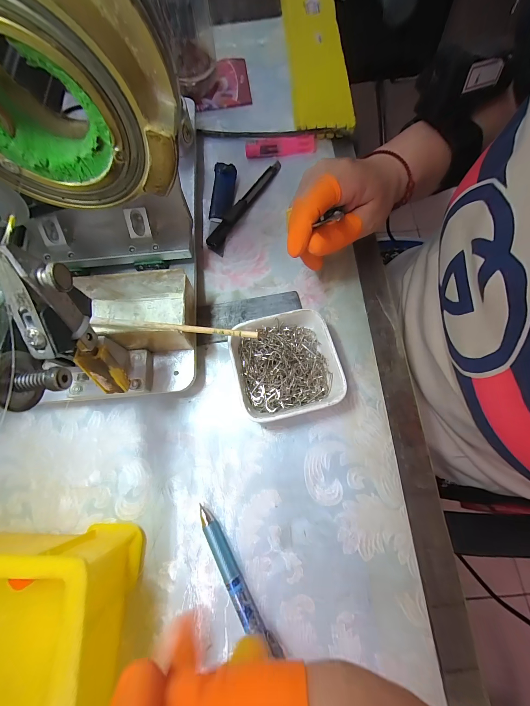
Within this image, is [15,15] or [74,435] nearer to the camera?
[15,15]

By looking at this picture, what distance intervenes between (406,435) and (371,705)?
0.541 feet

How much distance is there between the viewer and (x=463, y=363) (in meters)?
0.196

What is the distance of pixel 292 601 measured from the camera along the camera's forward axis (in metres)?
0.184

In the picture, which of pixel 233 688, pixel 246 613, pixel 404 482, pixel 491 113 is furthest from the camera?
pixel 491 113

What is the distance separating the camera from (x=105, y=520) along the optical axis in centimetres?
20.3

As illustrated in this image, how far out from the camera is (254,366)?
0.707 feet

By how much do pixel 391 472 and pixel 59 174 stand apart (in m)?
0.290

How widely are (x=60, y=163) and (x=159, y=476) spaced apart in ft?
0.693

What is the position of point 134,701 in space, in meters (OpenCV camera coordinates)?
(-0.037, 0.098, 0.075)

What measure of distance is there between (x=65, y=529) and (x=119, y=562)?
0.188ft

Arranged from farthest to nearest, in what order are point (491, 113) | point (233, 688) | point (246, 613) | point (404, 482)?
point (491, 113), point (404, 482), point (246, 613), point (233, 688)

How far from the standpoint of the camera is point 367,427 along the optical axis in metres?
0.217

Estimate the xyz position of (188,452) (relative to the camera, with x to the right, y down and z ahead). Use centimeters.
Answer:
(-6.2, 8.0, 21.5)

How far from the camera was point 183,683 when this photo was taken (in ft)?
0.275

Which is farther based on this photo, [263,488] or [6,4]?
[263,488]

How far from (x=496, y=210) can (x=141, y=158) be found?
0.209 m

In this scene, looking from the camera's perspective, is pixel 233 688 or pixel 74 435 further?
pixel 74 435

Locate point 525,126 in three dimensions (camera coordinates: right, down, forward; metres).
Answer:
(0.150, -0.131, 0.155)

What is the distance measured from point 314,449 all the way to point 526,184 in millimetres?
213

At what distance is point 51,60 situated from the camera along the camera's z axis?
105 millimetres

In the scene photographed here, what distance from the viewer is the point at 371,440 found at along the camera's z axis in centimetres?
21.3

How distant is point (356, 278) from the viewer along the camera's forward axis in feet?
0.848
